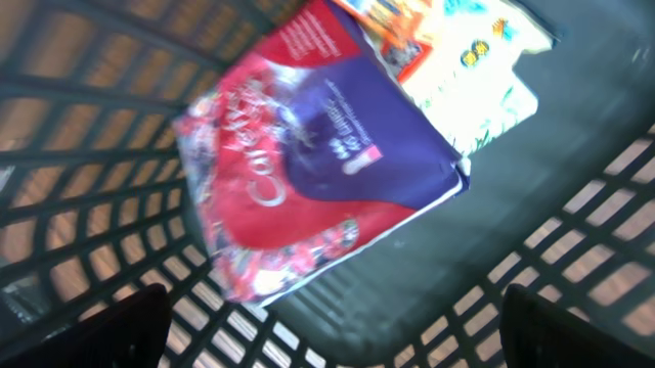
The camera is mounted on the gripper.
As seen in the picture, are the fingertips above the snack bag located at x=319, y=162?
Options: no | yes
no
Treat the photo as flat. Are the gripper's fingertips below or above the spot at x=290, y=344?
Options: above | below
above
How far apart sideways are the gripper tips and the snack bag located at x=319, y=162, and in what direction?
3 mm to the left.
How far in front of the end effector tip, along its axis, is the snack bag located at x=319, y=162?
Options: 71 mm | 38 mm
71 mm
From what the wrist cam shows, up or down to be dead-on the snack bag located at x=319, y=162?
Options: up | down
up
